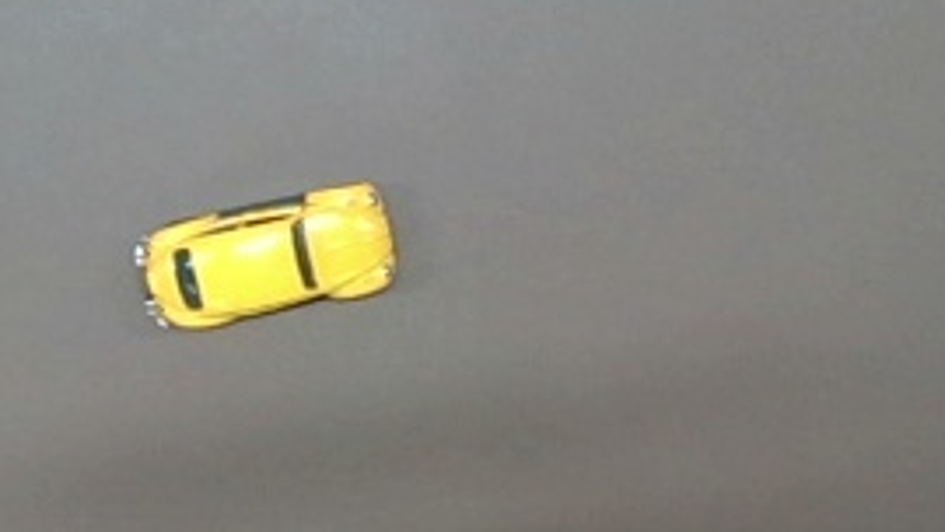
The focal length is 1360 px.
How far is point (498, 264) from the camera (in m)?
0.600
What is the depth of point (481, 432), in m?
0.618
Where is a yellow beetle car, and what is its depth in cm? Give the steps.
Location: (271, 257)
Endpoints: (146, 283), (389, 233)
Span in pixels = √((389 - 146)² + (283 - 233)²) = 248 px
Physical span ≈ 10.5 cm
Depth = focal length · physical span / span in pixels = 1360 · 10.5 / 248 = 57.6 cm
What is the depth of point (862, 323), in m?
0.610
